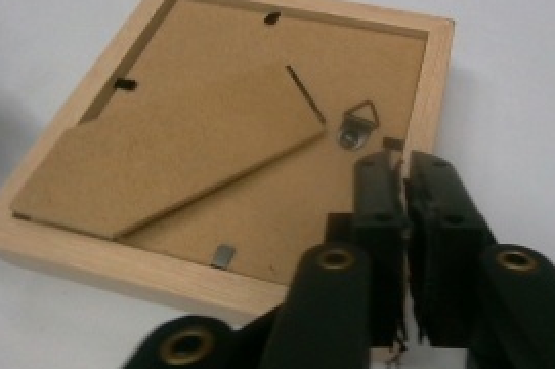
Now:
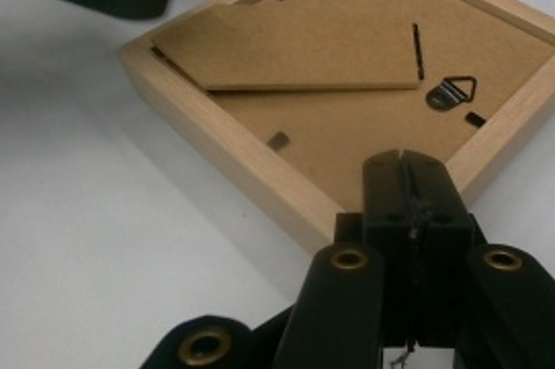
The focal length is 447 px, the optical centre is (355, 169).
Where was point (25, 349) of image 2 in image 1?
hidden
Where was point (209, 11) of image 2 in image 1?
moved
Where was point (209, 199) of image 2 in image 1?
hidden
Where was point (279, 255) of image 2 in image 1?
hidden
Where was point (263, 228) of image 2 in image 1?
hidden
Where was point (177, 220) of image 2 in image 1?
hidden
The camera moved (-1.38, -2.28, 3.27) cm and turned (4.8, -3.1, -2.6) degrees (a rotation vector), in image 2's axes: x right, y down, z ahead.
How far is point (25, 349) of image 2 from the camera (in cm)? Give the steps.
In image 1: hidden, so can't triangulate
Depth by eye ≈ 12.3 cm
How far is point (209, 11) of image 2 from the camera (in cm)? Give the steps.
In image 1: it moved, so can't triangulate
Depth by eye ≈ 15.9 cm
